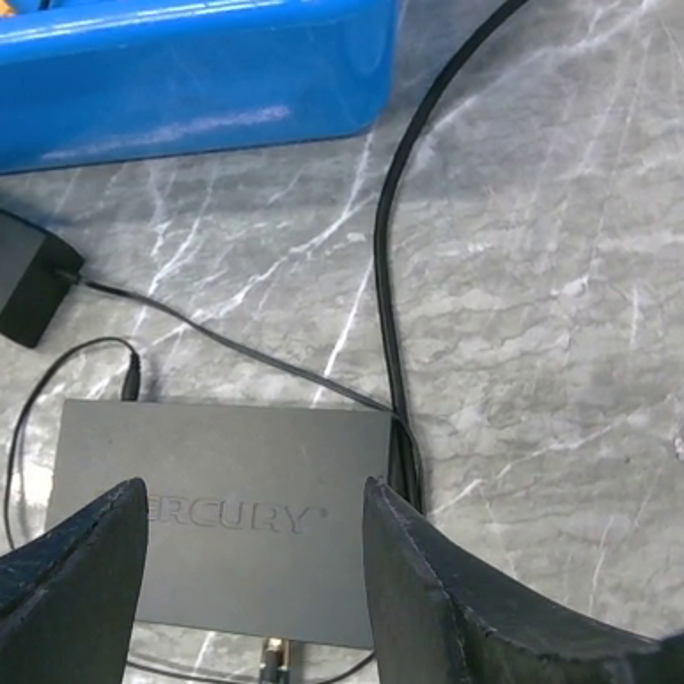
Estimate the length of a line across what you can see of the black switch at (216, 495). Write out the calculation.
Actual size ≈ 9.8 cm
Edge pixels: (204, 629), (225, 405)
Size in pixels = √((225 - 204)² + (629 - 405)²) = 225 px
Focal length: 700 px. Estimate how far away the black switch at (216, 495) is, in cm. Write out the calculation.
Distance from the camera = focal length × actual size / size in pixels = 700 × 9.8 / 225 = 30.5 cm
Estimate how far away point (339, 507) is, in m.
0.29
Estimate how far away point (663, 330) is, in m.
0.30
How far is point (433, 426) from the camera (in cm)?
31.9
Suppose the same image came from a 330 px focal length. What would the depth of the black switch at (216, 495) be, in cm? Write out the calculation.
Distance from the camera = focal length × actual size / size in pixels = 330 × 9.8 / 225 = 14.4 cm
